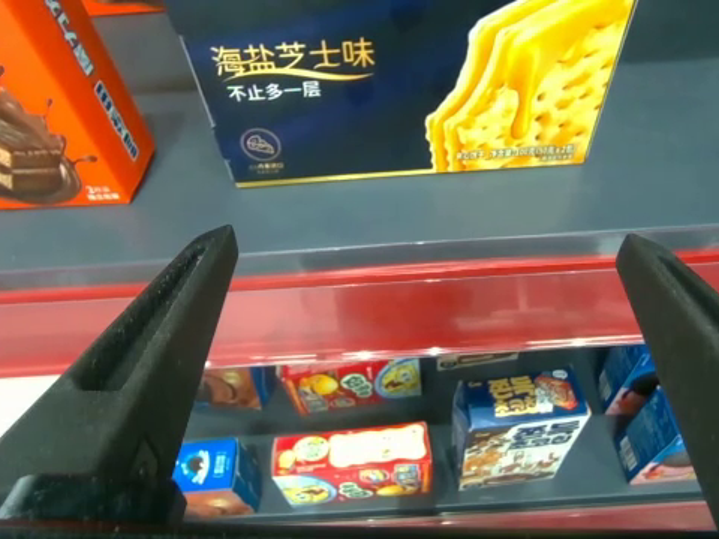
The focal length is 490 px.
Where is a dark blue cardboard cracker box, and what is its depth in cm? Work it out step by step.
Position in the image: (411, 83)
Edges: (201, 93), (605, 93)
Size in the image = 605 − 201 = 404 px
Actual size ≈ 19.9 cm
Depth = focal length × actual size ÷ size in the image = 490 × 19.9 ÷ 404 = 24.1 cm
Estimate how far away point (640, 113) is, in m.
0.31
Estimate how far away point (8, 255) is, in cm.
24.9
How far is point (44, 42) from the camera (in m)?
0.21
